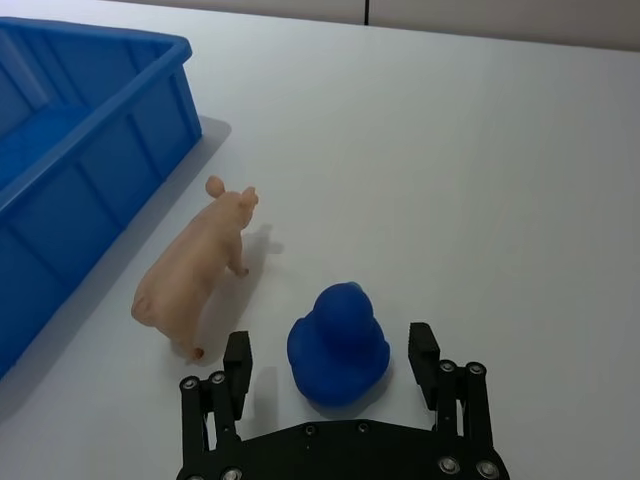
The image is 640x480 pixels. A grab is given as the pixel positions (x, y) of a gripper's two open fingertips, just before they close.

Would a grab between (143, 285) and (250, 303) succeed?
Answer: Yes

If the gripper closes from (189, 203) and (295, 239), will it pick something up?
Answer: Yes

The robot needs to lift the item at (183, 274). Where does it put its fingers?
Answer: [[126, 297], [263, 300]]

